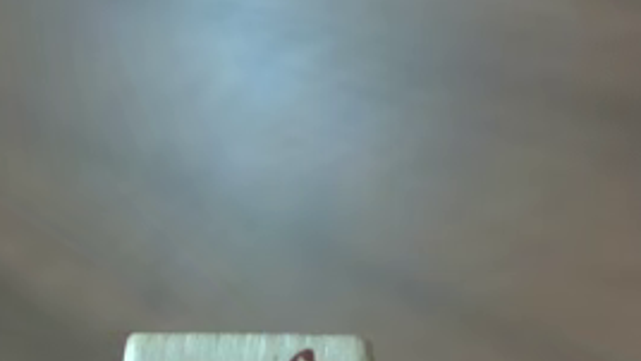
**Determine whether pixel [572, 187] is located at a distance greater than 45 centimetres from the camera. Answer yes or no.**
No.

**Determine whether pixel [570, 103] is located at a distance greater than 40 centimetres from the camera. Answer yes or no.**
No.

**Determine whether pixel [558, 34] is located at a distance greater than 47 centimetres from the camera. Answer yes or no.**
No.

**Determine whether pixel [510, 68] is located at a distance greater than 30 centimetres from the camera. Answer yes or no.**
No.

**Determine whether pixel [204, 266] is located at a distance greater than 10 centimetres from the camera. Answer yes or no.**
Yes.

